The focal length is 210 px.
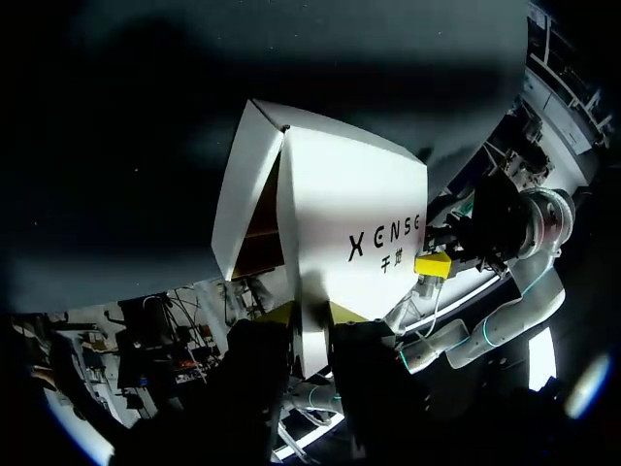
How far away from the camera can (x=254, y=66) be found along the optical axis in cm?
7.9

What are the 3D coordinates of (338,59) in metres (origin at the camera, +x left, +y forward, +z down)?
(-0.016, 0.095, -0.105)

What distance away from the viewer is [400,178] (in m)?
0.16

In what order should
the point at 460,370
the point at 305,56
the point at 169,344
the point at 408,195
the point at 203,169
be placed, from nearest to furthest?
1. the point at 305,56
2. the point at 203,169
3. the point at 408,195
4. the point at 169,344
5. the point at 460,370

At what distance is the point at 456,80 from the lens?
0.493ft

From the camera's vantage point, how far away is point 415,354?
489 mm

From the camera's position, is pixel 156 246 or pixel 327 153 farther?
pixel 156 246

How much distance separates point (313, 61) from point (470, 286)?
5.31 metres

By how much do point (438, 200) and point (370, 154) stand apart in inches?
50.63

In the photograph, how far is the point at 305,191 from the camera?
3.62 inches

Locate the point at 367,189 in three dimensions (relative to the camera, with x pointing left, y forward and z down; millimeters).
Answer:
(-35, 126, -24)

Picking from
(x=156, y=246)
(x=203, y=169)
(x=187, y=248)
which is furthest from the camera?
(x=187, y=248)

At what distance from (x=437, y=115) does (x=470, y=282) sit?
507.5 centimetres

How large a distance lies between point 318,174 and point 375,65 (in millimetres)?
102

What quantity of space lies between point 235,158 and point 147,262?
5.39 inches

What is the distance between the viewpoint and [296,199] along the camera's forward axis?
0.09 metres

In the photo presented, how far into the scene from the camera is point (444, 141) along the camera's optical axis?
0.903 ft

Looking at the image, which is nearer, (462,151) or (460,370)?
(462,151)

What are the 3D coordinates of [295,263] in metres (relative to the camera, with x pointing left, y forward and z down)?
(0.009, 0.109, 0.019)

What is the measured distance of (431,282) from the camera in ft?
4.15

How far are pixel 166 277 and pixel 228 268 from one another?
10.1cm

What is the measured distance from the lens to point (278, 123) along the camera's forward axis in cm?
8.3
